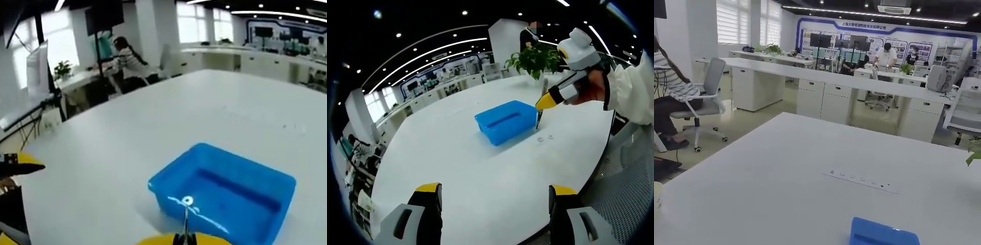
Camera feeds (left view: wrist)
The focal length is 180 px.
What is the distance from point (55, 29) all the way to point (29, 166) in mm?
4467

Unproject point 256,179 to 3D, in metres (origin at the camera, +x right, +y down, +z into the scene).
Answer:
(0.133, 0.078, 0.221)

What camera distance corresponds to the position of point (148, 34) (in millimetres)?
3897

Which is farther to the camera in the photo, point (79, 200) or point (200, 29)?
point (200, 29)

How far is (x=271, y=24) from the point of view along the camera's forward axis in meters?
4.544

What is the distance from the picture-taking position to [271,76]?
7.127 feet

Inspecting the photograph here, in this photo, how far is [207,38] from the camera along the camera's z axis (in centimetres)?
562.3

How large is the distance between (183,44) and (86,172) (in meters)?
5.603

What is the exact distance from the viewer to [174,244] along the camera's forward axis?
77mm

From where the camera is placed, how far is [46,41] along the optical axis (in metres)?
0.580

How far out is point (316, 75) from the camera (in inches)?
111.97

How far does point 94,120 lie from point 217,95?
1.499 feet

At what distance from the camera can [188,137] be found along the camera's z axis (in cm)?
40.5

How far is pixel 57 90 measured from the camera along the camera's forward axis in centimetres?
75.9

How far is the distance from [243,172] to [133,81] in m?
2.273

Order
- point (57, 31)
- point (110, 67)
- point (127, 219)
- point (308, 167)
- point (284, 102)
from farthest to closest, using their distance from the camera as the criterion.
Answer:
point (57, 31)
point (110, 67)
point (284, 102)
point (308, 167)
point (127, 219)

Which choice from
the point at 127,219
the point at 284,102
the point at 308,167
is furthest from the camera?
the point at 284,102

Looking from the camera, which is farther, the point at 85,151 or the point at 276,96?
the point at 276,96

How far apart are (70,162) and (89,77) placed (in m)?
1.822

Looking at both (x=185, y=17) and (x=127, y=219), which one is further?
(x=185, y=17)

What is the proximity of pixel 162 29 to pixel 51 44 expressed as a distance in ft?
8.560

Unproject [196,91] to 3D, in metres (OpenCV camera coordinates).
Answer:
(0.134, -0.130, 0.720)

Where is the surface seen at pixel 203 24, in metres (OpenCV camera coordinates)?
(1.276, -3.473, 5.481)
